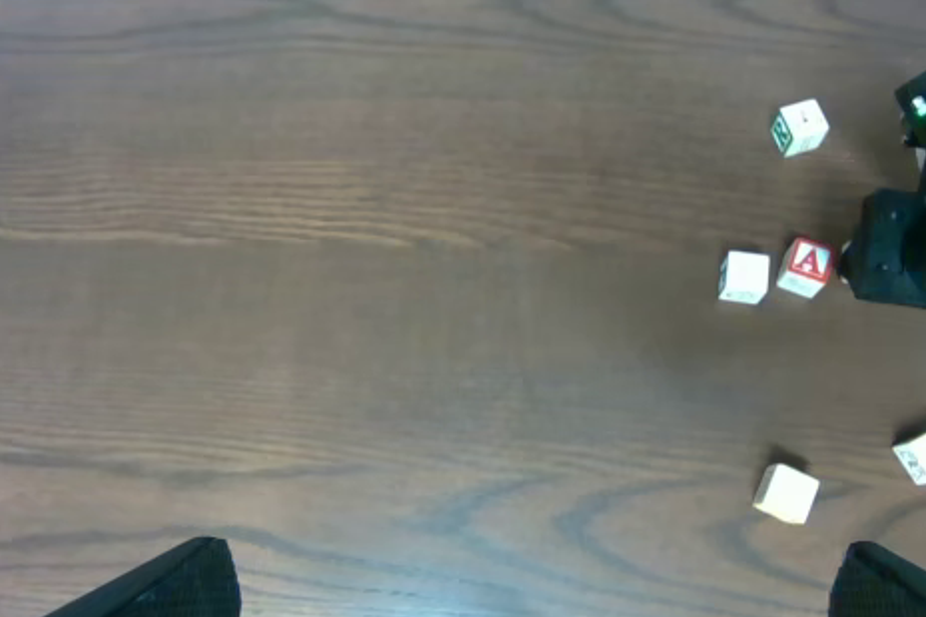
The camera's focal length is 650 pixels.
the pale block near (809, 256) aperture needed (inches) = 1.4
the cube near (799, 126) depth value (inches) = 20.1
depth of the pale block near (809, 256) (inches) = 18.8
